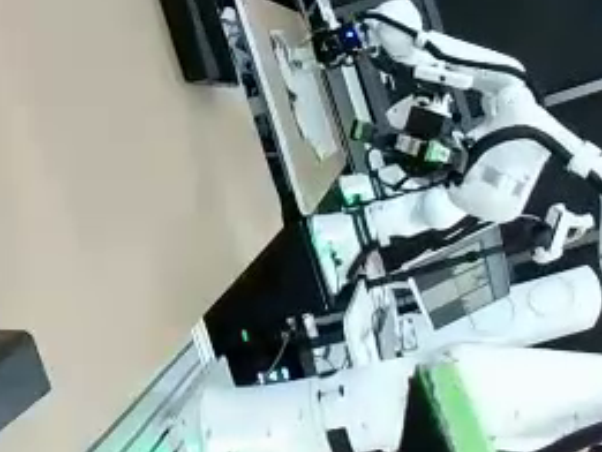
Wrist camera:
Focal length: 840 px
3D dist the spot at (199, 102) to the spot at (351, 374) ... 405 mm
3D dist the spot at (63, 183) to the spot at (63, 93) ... 76 mm
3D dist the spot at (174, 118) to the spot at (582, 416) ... 590 mm
